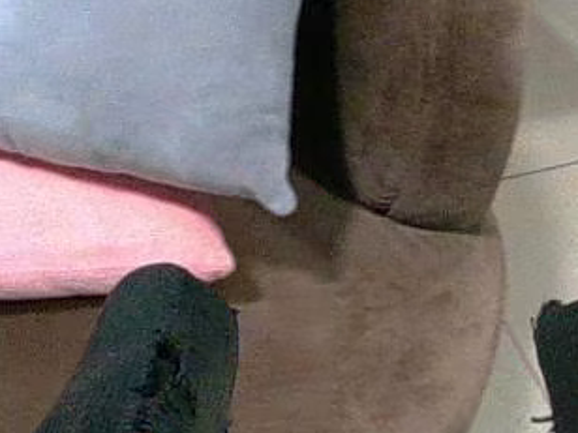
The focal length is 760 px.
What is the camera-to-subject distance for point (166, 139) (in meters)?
0.480

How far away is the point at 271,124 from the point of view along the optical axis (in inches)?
19.59

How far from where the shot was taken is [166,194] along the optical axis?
53.7cm

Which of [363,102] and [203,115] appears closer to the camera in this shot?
[203,115]

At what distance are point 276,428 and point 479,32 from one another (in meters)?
0.311

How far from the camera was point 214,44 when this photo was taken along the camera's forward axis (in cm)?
48.1

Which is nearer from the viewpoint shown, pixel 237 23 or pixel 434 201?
pixel 237 23

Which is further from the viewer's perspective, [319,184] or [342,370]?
[319,184]

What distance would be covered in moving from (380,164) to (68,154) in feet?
0.807

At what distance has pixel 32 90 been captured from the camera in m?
0.478

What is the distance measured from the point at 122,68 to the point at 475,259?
0.336 m

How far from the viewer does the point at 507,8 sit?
0.538m

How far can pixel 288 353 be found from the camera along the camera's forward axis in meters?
0.550

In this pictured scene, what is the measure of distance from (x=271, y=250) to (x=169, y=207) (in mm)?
110

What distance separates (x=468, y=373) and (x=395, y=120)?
0.202 metres

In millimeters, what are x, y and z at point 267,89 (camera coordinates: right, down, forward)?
(-13, -82, 497)

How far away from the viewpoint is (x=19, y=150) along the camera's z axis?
20.21 inches

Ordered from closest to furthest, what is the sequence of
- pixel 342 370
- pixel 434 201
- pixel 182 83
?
pixel 182 83, pixel 342 370, pixel 434 201

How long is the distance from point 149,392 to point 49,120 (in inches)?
17.39

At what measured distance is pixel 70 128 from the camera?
0.482 meters

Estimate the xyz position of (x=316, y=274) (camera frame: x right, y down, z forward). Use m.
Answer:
(0.022, 0.046, 0.603)

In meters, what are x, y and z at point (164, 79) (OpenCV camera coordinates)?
(-0.076, -0.083, 0.474)

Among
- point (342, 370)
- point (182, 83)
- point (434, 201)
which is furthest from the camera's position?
point (434, 201)
